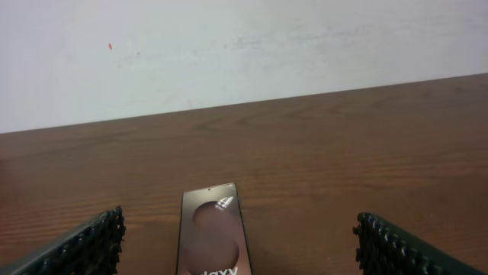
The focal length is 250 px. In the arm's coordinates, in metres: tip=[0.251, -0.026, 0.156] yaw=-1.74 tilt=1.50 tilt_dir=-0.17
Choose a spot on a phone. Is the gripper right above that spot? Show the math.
Phone: pixel (212, 245)
Going straight down, the gripper lands: below the image
Offset right in the image ≈ -0.050 m
Offset up in the image ≈ 0.115 m
Image right, in the arm's axes = (cos(yaw), sin(yaw)) = (cos(-1.74), sin(-1.74)) = (-0.168, -0.986)
Image up, in the arm's axes = (-sin(yaw), cos(yaw)) = (0.986, -0.168)
Move = offset right * image right + offset up * image up = -0.050 * (-0.168, -0.986) + 0.115 * (0.986, -0.168) = (0.122, 0.030) m
New position = tip + move = (0.251, -0.026) + (0.122, 0.030) = (0.373, 0.004) m
Length of the move = sqrt(0.122^2 + 0.030^2) = 0.126 m
Lined up (within 0.02 m)? 0.126 >= 0.02, so no
